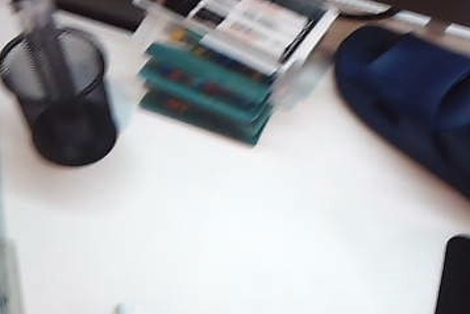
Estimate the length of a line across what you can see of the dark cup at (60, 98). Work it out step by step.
Physical span ≈ 7.1 cm
Endpoints: (20, 106), (106, 90)
Apparent span = √((106 − 20)² + (106 − 90)²) = 87 px
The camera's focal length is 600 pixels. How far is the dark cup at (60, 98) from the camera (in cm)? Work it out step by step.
Depth = focal length × physical span ÷ apparent span = 600 × 7.1 ÷ 87 = 49.0 cm
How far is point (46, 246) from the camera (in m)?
0.53
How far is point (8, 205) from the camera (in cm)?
54.4
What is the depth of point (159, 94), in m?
0.62
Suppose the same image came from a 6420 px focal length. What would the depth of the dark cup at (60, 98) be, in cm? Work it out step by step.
Depth = focal length × physical span ÷ apparent span = 6420 × 7.1 ÷ 87 = 523.9 cm
